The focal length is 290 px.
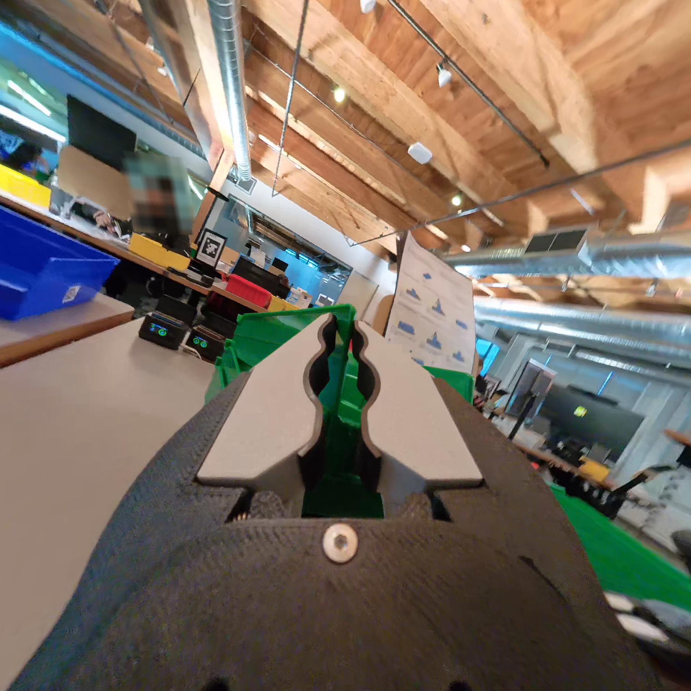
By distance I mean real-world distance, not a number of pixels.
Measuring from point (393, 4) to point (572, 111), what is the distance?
5.492ft

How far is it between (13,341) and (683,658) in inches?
29.61

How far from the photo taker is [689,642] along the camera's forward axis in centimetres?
25.9

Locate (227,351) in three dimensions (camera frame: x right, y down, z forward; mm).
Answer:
(-126, 6, 309)

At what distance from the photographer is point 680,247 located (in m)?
2.284

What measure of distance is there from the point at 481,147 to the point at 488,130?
0.867 ft

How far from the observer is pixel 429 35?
2.515 m

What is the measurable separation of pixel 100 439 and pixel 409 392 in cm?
34.4

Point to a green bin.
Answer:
(336, 377)

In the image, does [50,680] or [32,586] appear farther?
[32,586]

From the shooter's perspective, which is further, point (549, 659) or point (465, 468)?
point (465, 468)

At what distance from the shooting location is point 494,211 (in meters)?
3.800

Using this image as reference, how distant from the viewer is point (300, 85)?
3842mm

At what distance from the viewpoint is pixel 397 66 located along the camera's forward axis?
2925 mm

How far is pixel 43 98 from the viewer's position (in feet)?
16.158

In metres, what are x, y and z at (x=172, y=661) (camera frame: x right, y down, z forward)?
(-0.023, 0.042, 0.038)

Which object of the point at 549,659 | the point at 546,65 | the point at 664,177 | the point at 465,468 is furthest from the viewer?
the point at 664,177

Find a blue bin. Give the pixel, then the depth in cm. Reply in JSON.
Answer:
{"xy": [45, 276], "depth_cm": 39.8}

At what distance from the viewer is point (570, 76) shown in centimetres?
223.7
